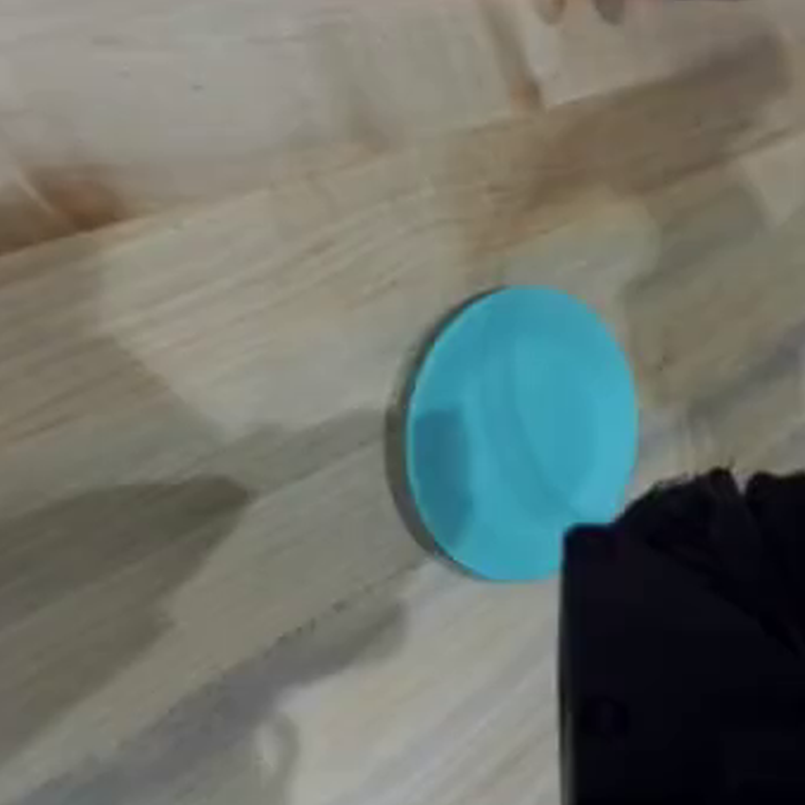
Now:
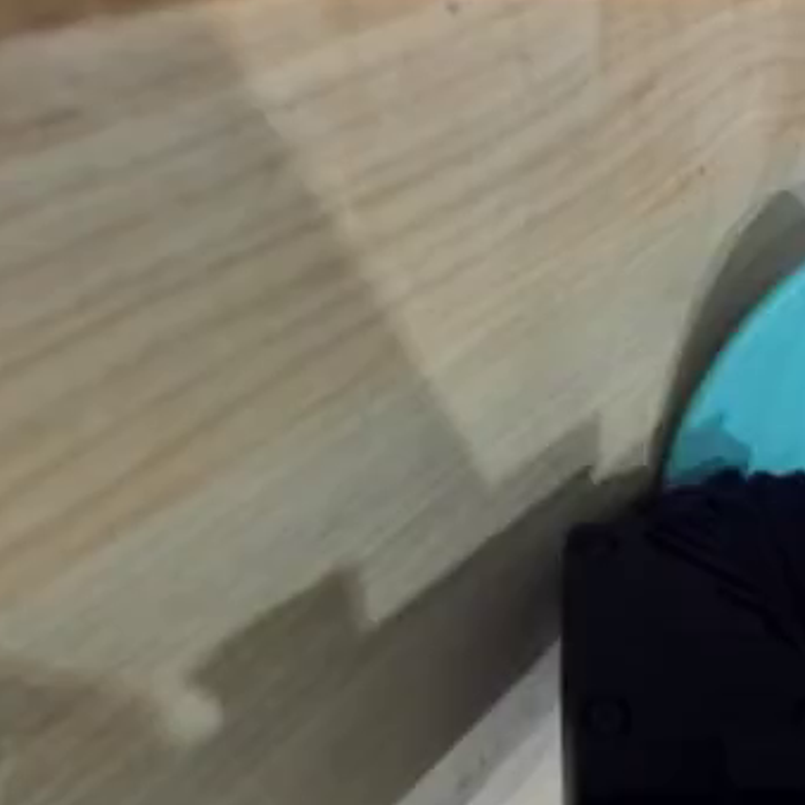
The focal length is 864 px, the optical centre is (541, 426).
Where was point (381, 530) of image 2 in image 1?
[176, 460]
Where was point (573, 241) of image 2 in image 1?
[285, 321]
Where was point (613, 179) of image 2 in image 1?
[310, 290]
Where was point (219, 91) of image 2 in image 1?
[56, 266]
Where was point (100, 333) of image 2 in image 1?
[12, 353]
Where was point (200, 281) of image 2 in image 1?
[55, 335]
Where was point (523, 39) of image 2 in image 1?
[220, 232]
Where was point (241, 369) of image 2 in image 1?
[79, 371]
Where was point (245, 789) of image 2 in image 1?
[107, 582]
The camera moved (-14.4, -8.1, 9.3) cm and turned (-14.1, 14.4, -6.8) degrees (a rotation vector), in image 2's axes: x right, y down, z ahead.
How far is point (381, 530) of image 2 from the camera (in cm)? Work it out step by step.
Same point in image 1: (176, 460)
Lens distortion: small
Corrected for the turn = (176, 460) rotated by (14.1, -14.4, 6.8) degrees = (-122, 165)
Shift in x = -122 − 381 = -503 px
Pixels from centre = -122 − 541 = -663 px
Depth = (focal length × move right − pixels from centre × move ahead) / shift = (864 × (-14.4) − (-663) × 9.3) / (-503) = (-12441.6 − (-6165.9)) / (-503) = -6275.7 / (-503) = 12.5 cm
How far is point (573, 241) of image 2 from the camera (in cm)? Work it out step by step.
Same point in image 1: (285, 321)
Lens distortion: small
Corrected for the turn = (285, 321) rotated by (14.1, -14.4, 6.8) degrees = (25, 14)
Shift in x = 25 − 573 = -548 px
Pixels from centre = 25 − 541 = -516 px
Depth = (focal length × move right − pixels from centre × move ahead) / shift = (864 × (-14.4) − (-516) × 9.3) / (-548) = (-12441.6 − (-4798.8)) / (-548) = -7642.8 / (-548) = 13.9 cm
